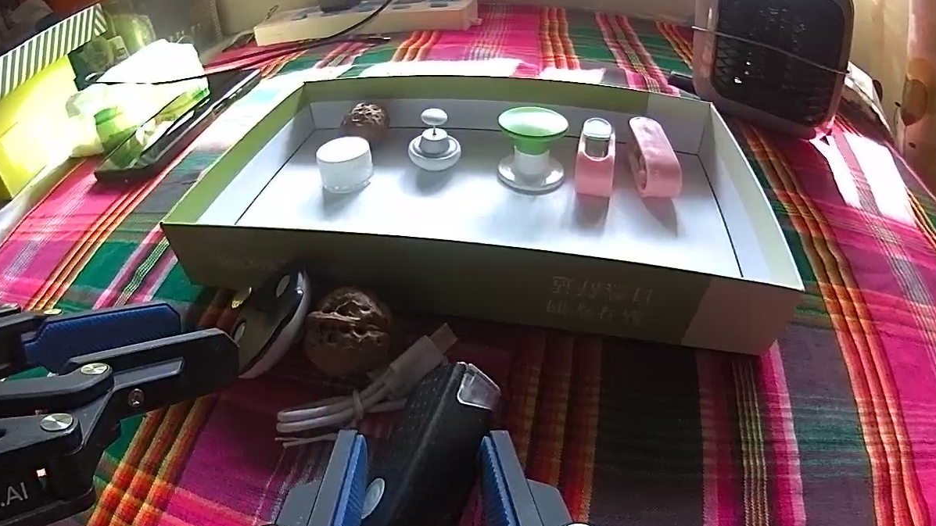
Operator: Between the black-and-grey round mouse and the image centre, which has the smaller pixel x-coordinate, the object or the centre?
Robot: the object
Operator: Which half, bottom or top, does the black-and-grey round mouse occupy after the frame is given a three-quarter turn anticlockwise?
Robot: top
